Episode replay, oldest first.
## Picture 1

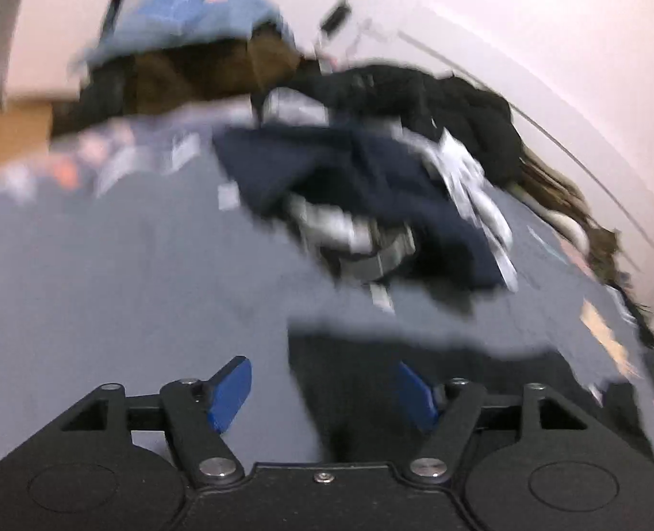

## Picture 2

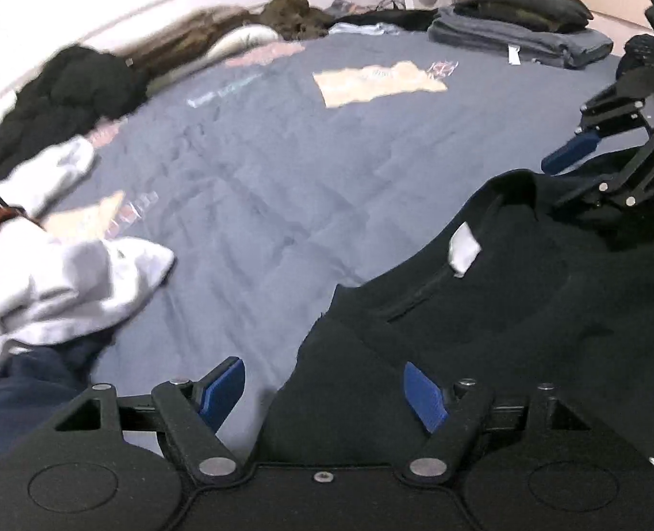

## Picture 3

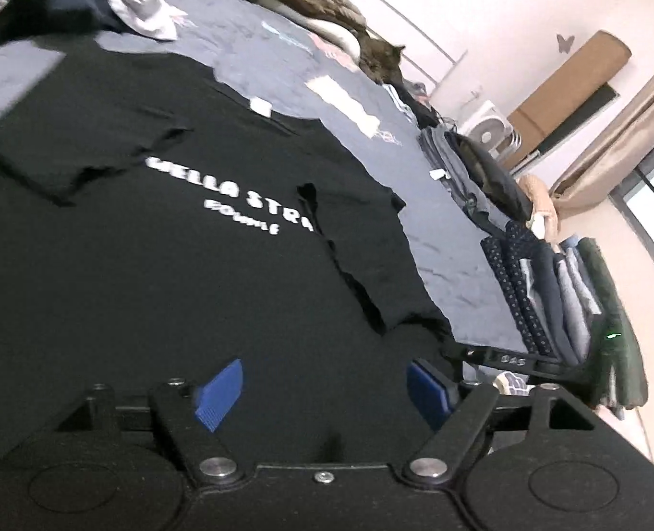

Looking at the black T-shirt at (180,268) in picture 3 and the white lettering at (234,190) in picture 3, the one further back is the white lettering.
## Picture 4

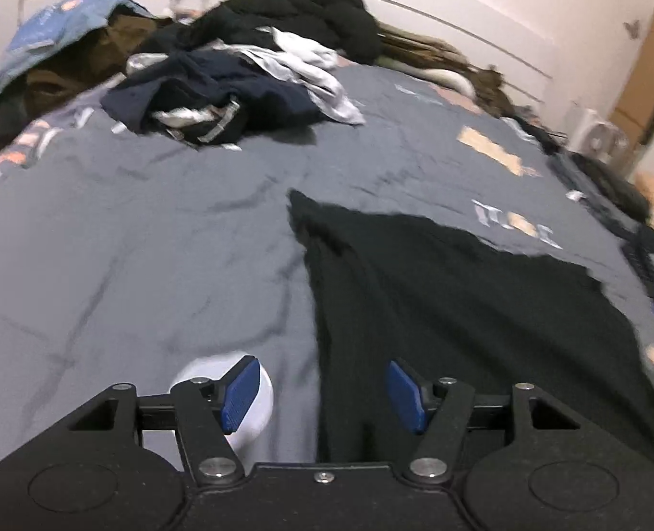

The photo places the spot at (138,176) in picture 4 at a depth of 35 cm.
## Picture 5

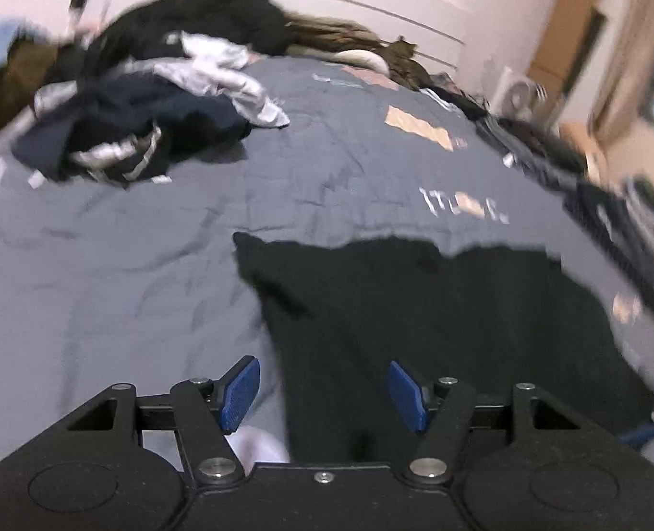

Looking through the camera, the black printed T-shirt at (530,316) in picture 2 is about 17 cm away.
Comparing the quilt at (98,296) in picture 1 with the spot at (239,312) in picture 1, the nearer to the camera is the quilt at (98,296) in picture 1.
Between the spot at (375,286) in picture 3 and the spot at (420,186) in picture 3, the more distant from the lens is the spot at (420,186) in picture 3.
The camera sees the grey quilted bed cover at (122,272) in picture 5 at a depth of 27 cm.
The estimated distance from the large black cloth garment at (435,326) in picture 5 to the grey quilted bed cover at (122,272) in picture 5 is 28 cm.
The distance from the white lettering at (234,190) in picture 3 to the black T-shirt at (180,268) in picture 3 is 11 cm.
